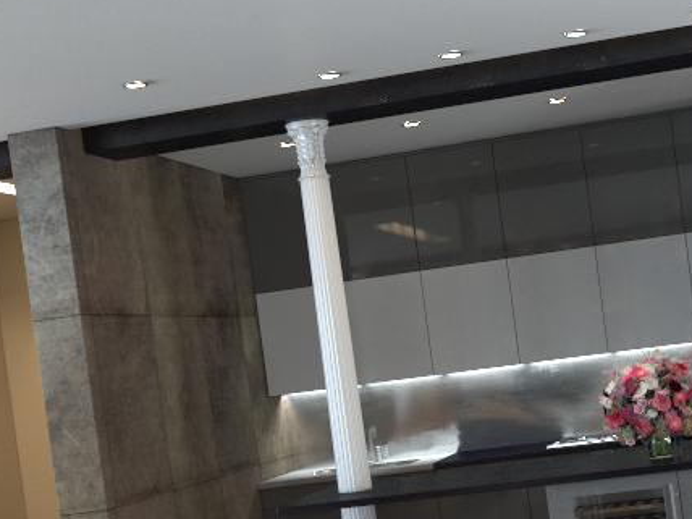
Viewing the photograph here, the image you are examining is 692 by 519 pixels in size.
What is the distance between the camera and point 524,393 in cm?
990

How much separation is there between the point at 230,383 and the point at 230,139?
2.04 m

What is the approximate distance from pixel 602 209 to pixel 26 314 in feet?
14.1

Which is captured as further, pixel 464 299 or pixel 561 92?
pixel 464 299

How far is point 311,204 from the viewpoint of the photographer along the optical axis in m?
7.62

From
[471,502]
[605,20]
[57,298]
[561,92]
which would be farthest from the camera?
[471,502]

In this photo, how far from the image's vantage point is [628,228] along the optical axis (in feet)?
30.8

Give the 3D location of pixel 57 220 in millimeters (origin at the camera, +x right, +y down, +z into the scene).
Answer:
(-1461, -188, 7533)

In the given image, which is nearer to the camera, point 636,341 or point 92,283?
point 92,283

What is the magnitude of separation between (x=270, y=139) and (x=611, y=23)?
2.70 m

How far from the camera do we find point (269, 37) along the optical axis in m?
6.18

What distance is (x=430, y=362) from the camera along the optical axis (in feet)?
31.9

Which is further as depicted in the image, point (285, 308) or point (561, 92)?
point (285, 308)

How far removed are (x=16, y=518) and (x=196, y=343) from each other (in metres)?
2.63

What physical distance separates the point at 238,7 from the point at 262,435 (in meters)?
4.70

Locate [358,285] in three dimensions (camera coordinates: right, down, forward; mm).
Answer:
(86, 180, 9881)

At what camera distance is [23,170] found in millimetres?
7594

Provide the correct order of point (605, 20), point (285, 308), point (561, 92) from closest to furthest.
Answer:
point (605, 20) < point (561, 92) < point (285, 308)

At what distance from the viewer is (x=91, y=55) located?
20.2 feet

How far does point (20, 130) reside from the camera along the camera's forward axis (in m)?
7.55

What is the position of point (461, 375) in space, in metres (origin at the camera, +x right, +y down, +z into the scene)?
(0.81, 0.82, 10.03)

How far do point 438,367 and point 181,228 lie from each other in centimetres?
200

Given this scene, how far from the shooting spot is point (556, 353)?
9485mm
